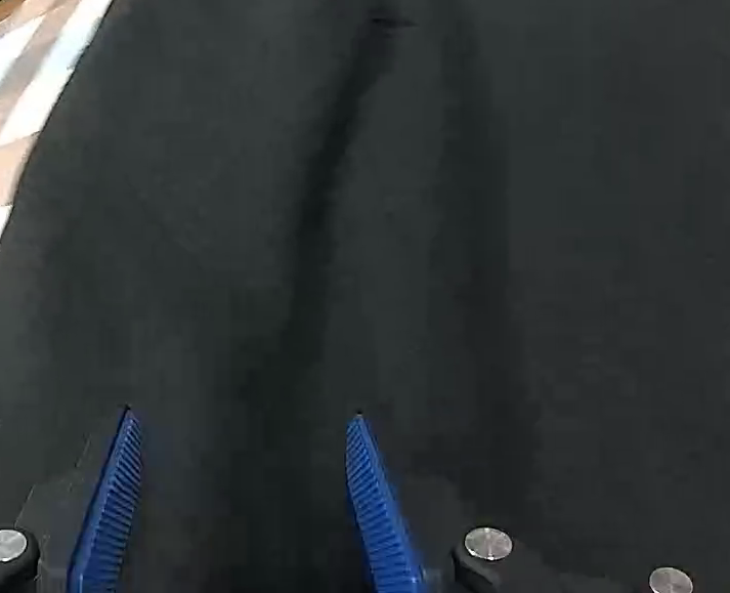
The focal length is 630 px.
Give me the depth of the spot at pixel (531, 581).
It's 7.1 cm away.

Which would the camera see as farther away: the spot at pixel (311, 96) or the spot at pixel (405, 521)?
The spot at pixel (311, 96) lies farther out.

Which of the spot at pixel (690, 250) and the spot at pixel (433, 522) is the camera farther from?
The spot at pixel (690, 250), by depth.

Say the depth of the spot at pixel (353, 66).
Around 21.6 cm.

How far is the spot at pixel (353, 66) away from the spot at pixel (405, 521)?
About 17.5 cm, straight-line.

How far does the spot at pixel (325, 126) lie from the point of view of this shot?
Estimated at 20.5 cm.

